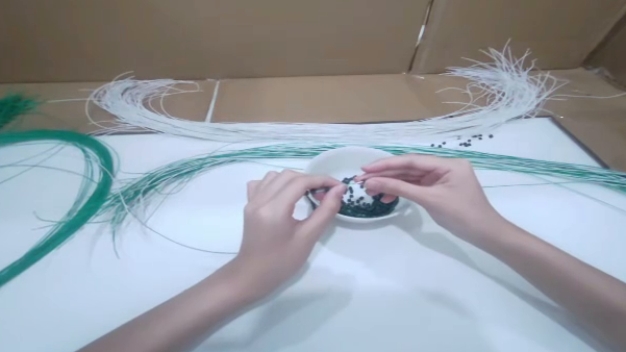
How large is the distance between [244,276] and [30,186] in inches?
12.44

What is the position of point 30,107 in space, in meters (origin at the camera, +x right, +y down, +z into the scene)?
(-0.413, -0.134, 0.473)

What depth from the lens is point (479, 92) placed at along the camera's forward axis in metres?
0.504

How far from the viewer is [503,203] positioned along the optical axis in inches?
13.82

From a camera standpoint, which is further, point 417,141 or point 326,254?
point 417,141

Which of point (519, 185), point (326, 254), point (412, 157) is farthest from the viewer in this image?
point (519, 185)

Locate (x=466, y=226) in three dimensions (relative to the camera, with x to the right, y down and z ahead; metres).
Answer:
(0.112, 0.047, 0.248)

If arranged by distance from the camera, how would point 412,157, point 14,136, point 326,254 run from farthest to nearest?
point 14,136 > point 326,254 > point 412,157

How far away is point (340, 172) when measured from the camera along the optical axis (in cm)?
34.3

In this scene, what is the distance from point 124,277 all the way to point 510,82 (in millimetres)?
593

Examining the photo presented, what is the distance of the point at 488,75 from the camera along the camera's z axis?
21.38 inches

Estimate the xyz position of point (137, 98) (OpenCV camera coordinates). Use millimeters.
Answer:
(-264, -155, 481)

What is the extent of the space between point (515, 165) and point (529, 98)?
6.52 inches

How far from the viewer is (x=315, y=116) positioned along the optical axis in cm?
120.6

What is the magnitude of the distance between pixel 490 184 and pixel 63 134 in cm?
54.6

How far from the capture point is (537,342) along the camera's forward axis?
284mm

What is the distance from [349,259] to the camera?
328 millimetres

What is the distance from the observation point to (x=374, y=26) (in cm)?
102.8

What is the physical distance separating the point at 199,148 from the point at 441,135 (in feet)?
1.066

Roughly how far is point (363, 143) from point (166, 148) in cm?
25.8

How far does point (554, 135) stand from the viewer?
1.470 ft

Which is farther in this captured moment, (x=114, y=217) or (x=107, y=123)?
(x=107, y=123)
